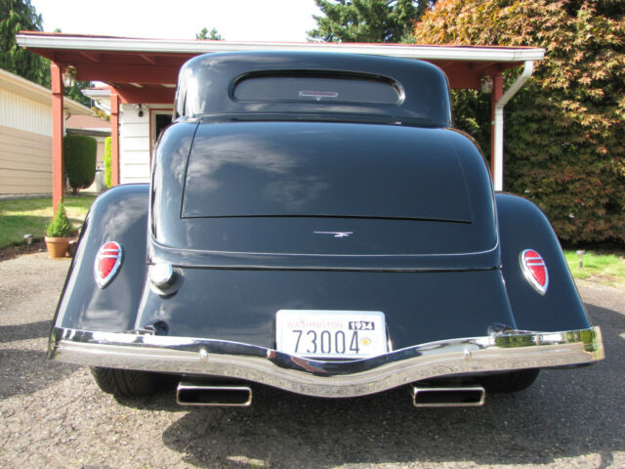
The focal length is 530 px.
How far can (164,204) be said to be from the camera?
235cm

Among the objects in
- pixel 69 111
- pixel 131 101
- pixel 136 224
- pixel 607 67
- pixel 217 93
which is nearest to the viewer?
pixel 136 224

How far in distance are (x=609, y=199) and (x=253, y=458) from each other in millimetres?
8685

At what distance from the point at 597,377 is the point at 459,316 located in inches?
69.7

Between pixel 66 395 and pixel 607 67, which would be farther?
pixel 607 67

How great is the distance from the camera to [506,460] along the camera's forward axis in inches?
84.7

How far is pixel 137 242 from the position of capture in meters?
2.36

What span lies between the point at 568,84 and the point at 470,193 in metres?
7.47

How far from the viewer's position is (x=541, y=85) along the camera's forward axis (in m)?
8.88

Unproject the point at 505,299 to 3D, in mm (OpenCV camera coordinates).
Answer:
(801, 270, 2195)

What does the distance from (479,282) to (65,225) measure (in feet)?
23.0

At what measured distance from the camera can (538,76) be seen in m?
8.95

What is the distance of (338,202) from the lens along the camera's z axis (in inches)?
92.0

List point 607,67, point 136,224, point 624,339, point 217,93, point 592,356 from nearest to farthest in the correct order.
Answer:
1. point 592,356
2. point 136,224
3. point 217,93
4. point 624,339
5. point 607,67

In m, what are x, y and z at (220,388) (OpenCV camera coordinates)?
(-0.33, 0.56, 1.92)

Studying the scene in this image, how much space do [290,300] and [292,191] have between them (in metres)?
0.53

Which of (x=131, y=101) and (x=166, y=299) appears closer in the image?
(x=166, y=299)

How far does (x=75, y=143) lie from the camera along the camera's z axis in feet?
67.5

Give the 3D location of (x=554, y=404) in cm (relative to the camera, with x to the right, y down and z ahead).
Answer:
(130, 91, 284)

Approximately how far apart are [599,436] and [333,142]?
183 centimetres

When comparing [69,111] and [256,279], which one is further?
[69,111]

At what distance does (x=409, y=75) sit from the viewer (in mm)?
3045

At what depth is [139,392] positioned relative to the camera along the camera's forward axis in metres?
2.71
